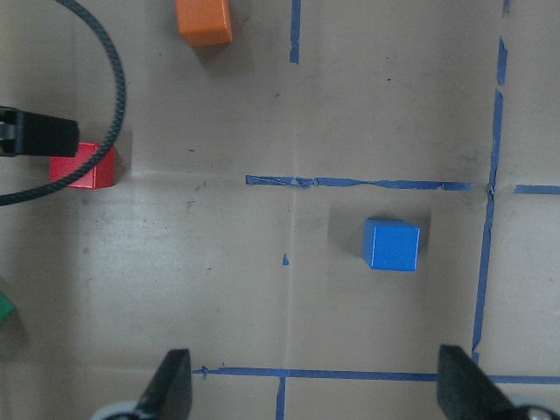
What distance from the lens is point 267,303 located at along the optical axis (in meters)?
0.50

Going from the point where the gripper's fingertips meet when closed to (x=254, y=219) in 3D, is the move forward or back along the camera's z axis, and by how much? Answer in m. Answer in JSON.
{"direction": "forward", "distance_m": 0.326}

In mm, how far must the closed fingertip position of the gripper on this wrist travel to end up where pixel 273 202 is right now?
331

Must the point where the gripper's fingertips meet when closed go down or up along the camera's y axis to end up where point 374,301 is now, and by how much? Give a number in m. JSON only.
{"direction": "down", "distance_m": 0.054}

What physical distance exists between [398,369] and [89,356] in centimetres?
38.7

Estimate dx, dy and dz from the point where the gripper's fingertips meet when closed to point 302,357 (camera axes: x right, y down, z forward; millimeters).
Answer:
(14, 126, 347)

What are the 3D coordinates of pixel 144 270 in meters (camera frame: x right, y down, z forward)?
(-0.167, 0.074, 0.495)

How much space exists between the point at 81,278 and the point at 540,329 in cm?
56.8

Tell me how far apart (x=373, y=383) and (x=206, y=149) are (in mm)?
355

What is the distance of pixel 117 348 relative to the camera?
1.665 feet

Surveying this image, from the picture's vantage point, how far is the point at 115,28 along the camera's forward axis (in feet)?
1.51

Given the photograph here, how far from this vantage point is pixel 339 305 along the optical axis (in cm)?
49.9

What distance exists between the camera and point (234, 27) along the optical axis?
45.9 cm

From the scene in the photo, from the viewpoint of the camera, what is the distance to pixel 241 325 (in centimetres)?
50.3

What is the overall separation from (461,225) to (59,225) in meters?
0.48

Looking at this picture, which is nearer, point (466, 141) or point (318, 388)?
point (466, 141)

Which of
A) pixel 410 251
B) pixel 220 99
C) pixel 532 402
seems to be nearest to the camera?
pixel 410 251

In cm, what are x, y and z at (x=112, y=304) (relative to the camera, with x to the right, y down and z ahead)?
(-20.8, 11.6, 50.0)

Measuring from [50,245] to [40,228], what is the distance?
0.075 ft

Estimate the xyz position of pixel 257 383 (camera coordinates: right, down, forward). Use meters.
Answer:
(-0.030, 0.219, 0.512)

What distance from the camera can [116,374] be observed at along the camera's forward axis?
1.678ft

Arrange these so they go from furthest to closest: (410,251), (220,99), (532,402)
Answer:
(532,402), (220,99), (410,251)

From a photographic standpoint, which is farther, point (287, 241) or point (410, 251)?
point (287, 241)

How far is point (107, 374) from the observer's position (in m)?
0.51

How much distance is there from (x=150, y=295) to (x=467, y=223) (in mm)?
392

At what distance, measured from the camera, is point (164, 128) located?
47.4 centimetres

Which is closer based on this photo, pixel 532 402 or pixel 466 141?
pixel 466 141
